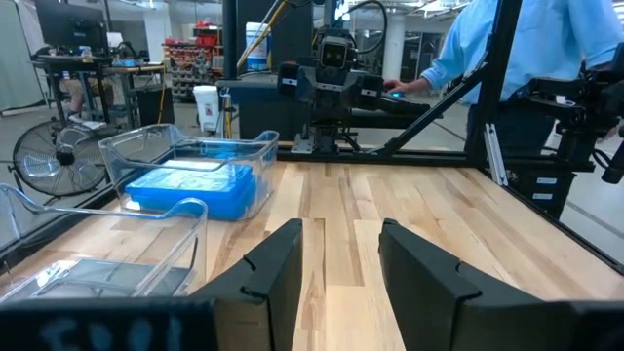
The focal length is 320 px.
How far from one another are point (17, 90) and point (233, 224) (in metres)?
5.819

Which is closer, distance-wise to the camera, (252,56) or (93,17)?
(252,56)

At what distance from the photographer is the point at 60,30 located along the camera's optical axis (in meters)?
3.075

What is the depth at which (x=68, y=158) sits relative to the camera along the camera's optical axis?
2.219 metres

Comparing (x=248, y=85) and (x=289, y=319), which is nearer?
(x=289, y=319)

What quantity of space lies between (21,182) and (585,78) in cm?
278.2

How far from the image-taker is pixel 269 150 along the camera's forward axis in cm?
54.7

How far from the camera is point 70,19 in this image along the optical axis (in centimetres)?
312.9

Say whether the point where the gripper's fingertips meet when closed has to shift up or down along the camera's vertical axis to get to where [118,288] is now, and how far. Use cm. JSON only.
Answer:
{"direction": "down", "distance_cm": 8.5}

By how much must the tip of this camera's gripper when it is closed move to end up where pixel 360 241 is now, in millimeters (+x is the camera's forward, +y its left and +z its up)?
(297, -48, -62)

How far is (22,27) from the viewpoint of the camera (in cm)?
425.9

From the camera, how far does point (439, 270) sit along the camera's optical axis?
0.070 meters

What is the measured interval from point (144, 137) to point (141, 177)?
0.153 metres

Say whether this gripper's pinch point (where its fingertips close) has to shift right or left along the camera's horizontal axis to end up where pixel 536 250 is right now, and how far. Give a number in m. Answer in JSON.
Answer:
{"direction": "right", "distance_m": 0.269}

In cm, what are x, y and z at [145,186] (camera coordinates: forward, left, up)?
(43.3, 23.3, -1.1)

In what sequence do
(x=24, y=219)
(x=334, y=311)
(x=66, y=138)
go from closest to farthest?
(x=334, y=311) < (x=24, y=219) < (x=66, y=138)

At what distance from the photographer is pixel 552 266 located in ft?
1.190

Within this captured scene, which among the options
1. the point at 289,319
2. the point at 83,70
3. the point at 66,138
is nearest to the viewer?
the point at 289,319

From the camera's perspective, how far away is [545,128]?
74.6cm

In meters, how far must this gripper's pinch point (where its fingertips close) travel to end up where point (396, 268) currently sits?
0.025

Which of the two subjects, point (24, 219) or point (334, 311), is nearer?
point (334, 311)

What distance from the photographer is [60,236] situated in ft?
1.345

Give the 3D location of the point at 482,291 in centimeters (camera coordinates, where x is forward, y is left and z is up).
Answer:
(6.1, -3.2, -2.2)

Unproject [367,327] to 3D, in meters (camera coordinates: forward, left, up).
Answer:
(0.280, -0.047, -0.133)

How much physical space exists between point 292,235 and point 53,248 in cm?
43.6

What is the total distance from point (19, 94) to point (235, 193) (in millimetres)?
5832

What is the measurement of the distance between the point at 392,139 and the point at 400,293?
0.631 metres
